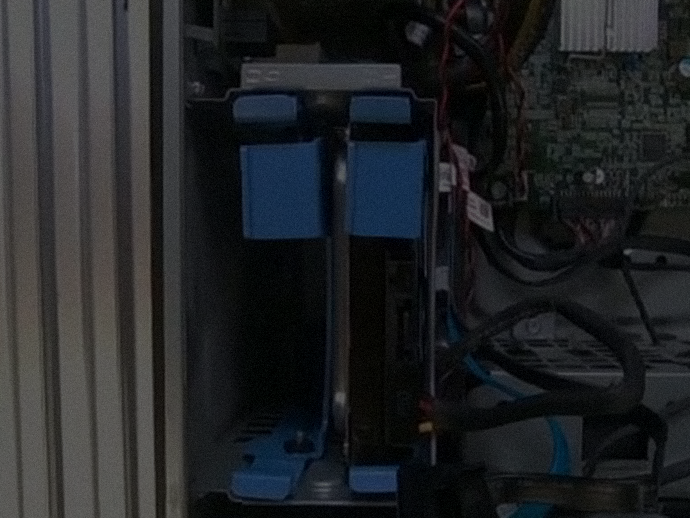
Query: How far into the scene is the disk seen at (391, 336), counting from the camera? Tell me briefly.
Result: Looks like 7.9 inches.
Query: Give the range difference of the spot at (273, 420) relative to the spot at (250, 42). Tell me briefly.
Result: Estimated 2.3 inches.
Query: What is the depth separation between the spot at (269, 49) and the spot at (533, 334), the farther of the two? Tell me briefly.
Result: Looks like 4.1 inches.
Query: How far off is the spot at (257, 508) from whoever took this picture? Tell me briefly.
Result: Roughly 7.8 inches.
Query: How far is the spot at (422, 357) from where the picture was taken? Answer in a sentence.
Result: Its depth is about 7.8 inches.
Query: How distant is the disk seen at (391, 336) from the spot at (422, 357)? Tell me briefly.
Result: Roughly 0.4 inches.
